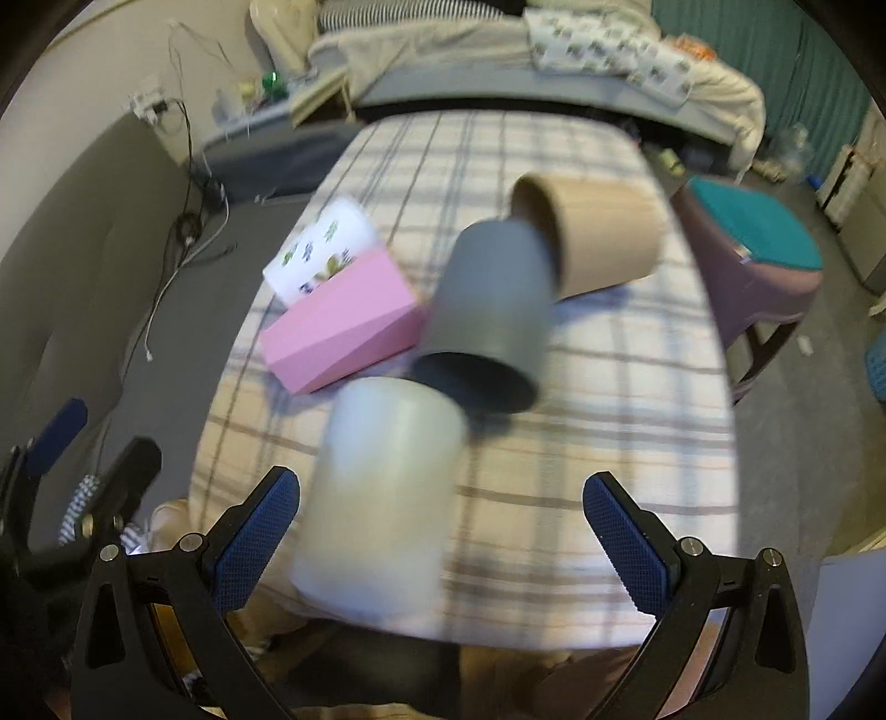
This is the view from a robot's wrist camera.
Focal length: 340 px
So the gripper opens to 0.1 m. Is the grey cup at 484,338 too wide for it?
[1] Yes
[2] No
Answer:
[2]
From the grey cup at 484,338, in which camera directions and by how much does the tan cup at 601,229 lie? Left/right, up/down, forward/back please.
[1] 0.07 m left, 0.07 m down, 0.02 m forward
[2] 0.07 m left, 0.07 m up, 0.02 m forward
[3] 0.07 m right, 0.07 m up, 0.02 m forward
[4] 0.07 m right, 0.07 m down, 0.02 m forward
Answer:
[3]
